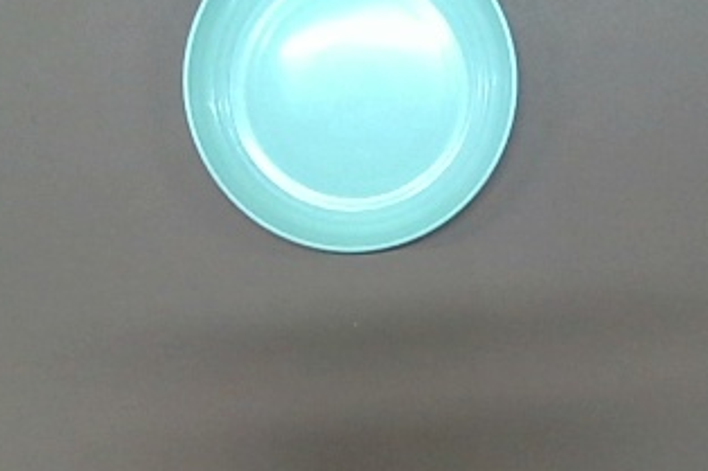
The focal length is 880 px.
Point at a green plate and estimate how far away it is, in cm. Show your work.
Pixel: (350, 80)
Opposite edges: (183, 82), (517, 82)
Size in the image = 517 − 183 = 334 px
Actual size ≈ 19.8 cm
Depth = focal length × actual size ÷ size in the image = 880 × 19.8 ÷ 334 = 52.2 cm
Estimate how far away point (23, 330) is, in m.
0.58
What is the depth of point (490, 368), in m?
0.57
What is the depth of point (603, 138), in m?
0.54
